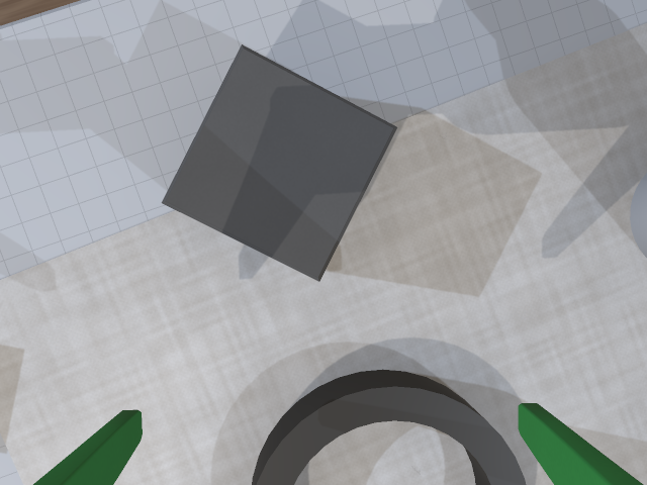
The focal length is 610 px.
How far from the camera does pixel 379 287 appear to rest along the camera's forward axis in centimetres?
23.5

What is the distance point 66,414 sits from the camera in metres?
0.227

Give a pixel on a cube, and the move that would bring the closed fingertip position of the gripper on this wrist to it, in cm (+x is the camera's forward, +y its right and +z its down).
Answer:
(279, 164), offset (1.6, -1.4, -7.0)

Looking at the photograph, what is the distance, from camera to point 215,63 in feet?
0.745

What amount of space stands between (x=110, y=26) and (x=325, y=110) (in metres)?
0.098

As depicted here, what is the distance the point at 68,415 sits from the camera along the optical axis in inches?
8.94

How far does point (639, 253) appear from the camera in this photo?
0.795 feet

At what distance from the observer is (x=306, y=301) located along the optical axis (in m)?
0.232

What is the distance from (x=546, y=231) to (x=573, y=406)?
70 mm

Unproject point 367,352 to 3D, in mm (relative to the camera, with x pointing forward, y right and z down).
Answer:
(235, 17, 42)

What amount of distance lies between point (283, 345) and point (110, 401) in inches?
2.64

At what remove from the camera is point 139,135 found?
0.226m

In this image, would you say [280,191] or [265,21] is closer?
[280,191]

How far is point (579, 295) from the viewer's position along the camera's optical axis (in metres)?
0.241

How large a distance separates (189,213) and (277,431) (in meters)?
0.093

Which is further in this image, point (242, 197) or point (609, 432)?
point (609, 432)

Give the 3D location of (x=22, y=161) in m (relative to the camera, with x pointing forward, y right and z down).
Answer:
(0.223, -0.109, -0.030)
